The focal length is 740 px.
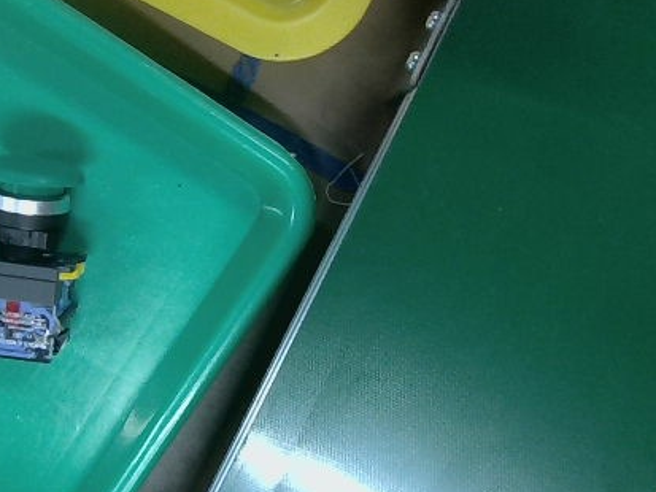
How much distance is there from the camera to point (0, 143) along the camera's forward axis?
310 millimetres

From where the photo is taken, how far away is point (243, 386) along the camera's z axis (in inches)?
13.07

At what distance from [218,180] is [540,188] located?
13.4cm

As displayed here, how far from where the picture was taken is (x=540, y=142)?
25.0 centimetres

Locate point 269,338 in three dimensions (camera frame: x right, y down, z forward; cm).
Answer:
(-2.6, 4.1, 32.8)

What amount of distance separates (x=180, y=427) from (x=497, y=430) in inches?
5.17

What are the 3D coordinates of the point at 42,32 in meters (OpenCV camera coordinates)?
(-0.109, -0.081, 0.287)

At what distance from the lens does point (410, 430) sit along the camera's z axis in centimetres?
26.4

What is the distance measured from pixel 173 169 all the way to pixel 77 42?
0.06 meters

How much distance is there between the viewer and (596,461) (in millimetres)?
267

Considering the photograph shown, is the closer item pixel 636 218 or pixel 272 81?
pixel 636 218

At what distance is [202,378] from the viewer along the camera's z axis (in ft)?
1.00

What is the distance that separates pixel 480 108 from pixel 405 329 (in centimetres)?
8.0

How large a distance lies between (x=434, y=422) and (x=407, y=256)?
6.2 cm

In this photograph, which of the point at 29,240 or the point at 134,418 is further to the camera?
the point at 134,418

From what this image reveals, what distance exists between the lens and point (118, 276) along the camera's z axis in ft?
1.05

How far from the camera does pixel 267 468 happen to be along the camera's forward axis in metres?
0.26

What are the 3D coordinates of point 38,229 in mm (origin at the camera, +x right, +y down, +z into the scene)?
(-111, -6, 288)

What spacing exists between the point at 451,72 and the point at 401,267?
2.66 inches

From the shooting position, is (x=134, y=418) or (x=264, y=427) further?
(x=134, y=418)

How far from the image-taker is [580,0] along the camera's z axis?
0.24 meters

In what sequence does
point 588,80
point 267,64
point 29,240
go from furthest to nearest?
point 267,64
point 29,240
point 588,80

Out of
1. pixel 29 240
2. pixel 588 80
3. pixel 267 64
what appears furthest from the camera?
pixel 267 64
